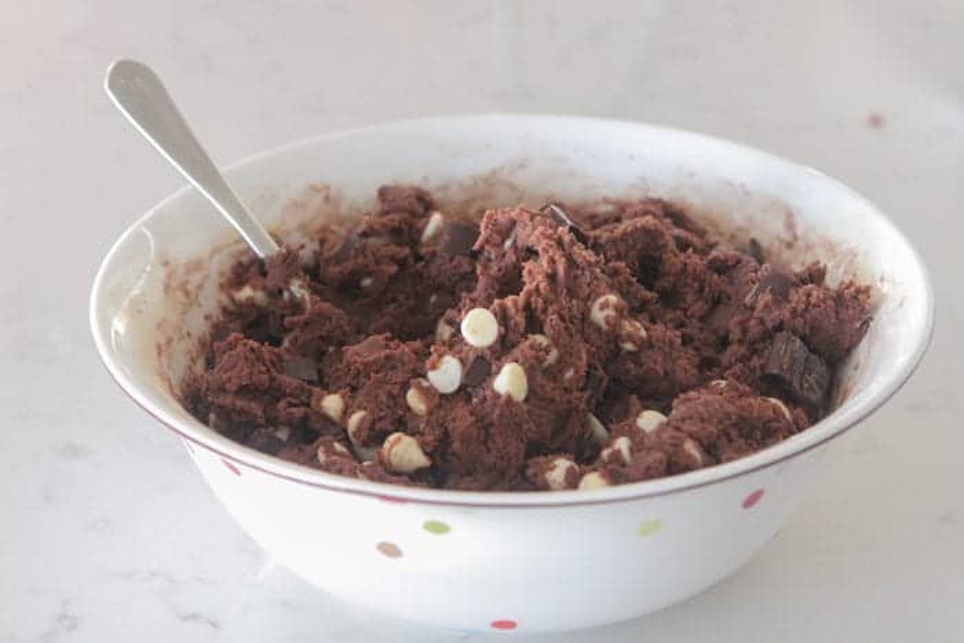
In this picture, how far from the camera is the dark chocolate chunk at pixel (796, 369), in inches?

The dark chocolate chunk at pixel (796, 369) appears at a camera distance of 19.0 inches.

How far back from the lens is the chocolate cookie dough, in inches?

From where the picture was taken, the chocolate cookie dough is about 18.4 inches away.

The metal spoon — depth, in inches?

Looking through the camera, the metal spoon is about 20.4 inches away.

Distance of the point at (318, 263) from the lens, in inches?

Along the camera's viewing axis, the point at (318, 263) is 21.8 inches out.

From this vantage point, how far off is the point at (957, 510), in inches?

The point at (957, 510) has a depth from the camera of 19.8 inches.

Could you estimate how far the point at (386, 382) is from the camera, in inches?

The picture puts the point at (386, 382) at a depth of 18.9 inches.

How far off is the metal spoon at pixel (179, 145) from the dark chocolate chunk at pixel (796, 369), in inches?

Straight-line distance, the dark chocolate chunk at pixel (796, 369) to the metal spoon at pixel (179, 145): 7.8 inches.

Let me know the depth of the point at (369, 372). Report lengths in inches.

The camera sees the point at (369, 372) at a depth of 19.2 inches.

